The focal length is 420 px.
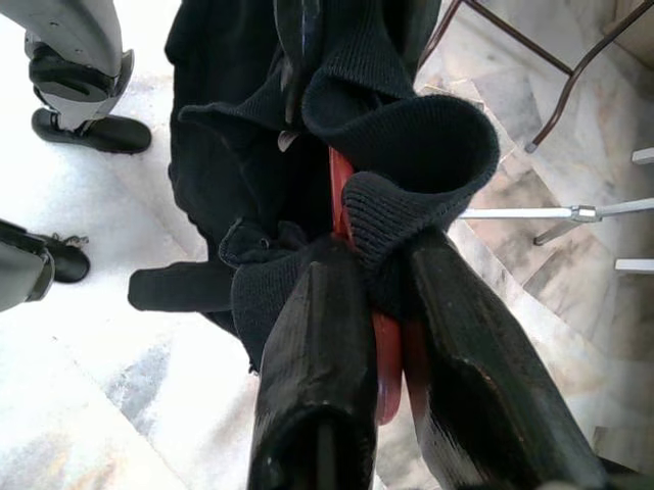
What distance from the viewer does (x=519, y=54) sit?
112.8cm

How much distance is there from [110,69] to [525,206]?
1043 millimetres

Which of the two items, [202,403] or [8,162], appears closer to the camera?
[8,162]

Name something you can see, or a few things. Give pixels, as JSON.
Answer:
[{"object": "red hanger", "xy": [380, 347]}]

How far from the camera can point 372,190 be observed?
78 millimetres

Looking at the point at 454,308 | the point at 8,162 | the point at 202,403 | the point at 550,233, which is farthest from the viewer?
the point at 550,233

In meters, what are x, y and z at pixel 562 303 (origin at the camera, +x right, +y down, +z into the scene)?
(0.685, 0.182, 1.181)

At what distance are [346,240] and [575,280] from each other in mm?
1352

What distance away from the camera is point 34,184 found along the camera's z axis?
69.1 cm

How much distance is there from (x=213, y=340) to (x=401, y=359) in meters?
0.81

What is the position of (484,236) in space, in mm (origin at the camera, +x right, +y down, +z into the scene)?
(416, -11, 1071)

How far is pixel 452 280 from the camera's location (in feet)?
0.21

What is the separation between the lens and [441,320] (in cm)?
6.0

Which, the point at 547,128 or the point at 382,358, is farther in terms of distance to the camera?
the point at 547,128

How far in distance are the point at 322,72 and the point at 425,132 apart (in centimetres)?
3.4

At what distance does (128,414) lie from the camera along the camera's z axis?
0.74 metres

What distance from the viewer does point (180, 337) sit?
81.2 centimetres

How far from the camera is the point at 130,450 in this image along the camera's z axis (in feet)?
2.42
